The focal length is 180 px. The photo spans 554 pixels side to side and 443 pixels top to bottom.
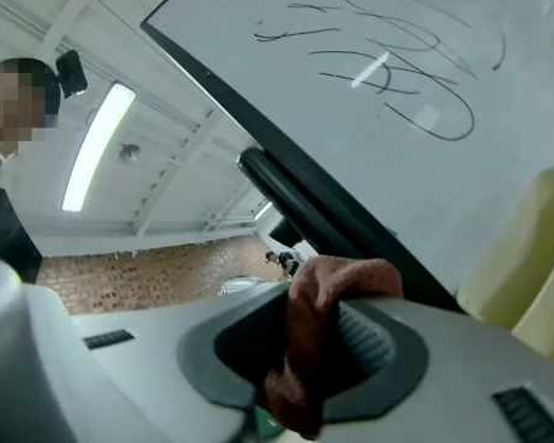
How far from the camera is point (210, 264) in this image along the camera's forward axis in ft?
10.147

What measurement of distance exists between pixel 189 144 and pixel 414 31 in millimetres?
2328

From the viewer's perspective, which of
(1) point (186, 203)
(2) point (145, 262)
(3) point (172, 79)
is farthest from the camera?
(1) point (186, 203)

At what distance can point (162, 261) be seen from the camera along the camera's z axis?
2.403m

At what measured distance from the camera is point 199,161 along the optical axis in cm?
236.6

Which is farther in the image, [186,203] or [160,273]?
[186,203]

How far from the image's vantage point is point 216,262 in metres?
3.253

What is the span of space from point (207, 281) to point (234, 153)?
199.3 cm

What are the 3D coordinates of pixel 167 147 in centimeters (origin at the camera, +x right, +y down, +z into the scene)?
(-126.6, -78.2, 185.7)

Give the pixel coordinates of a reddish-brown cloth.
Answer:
[307,347]

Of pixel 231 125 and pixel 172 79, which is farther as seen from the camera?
pixel 231 125

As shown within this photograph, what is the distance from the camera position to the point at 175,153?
2007 millimetres

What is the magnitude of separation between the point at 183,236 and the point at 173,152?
1.553 meters

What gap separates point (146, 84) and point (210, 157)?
1.329 meters

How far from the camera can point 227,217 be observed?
147.84 inches

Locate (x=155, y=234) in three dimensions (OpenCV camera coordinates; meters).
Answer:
(-1.830, 0.239, 2.603)

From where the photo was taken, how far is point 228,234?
13.563 feet

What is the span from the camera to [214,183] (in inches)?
117.71
